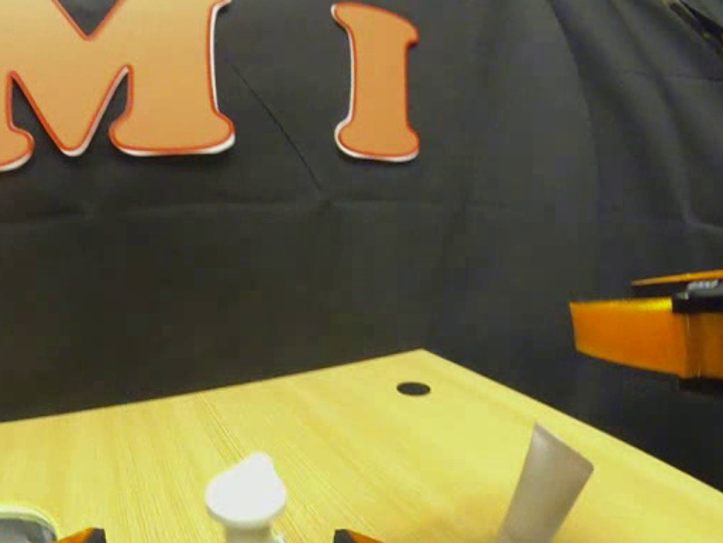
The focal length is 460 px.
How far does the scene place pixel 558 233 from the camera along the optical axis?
2.888 feet

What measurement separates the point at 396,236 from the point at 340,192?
14.1 cm

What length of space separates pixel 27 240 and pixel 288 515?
48.1 cm

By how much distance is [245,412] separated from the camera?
57.5 centimetres

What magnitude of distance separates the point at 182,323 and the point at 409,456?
0.37m

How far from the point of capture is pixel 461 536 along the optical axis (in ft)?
1.16

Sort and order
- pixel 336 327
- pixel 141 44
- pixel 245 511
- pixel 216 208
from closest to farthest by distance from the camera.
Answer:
pixel 245 511
pixel 141 44
pixel 216 208
pixel 336 327

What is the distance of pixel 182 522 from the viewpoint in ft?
1.10

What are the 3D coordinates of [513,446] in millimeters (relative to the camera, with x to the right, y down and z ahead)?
(211, 235, 522)

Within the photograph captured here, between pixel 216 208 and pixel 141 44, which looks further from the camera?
pixel 216 208

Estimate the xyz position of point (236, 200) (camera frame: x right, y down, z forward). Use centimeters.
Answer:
(-16.5, -11.3, 59.6)

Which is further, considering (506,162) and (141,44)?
(506,162)

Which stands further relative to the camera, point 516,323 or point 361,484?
point 516,323

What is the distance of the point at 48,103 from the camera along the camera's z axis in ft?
1.35

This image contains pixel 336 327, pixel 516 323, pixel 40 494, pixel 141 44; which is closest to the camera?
pixel 40 494

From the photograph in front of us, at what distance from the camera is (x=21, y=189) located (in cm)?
42.8

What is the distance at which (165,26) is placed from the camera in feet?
1.50

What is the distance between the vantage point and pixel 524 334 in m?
0.96

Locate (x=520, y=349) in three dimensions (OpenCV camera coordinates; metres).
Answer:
(0.371, 0.177, 0.976)

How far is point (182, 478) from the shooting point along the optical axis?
408mm

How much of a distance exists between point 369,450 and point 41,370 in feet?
1.53

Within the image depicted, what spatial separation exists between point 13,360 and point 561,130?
112.2cm

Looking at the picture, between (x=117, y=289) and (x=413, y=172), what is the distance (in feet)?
1.71
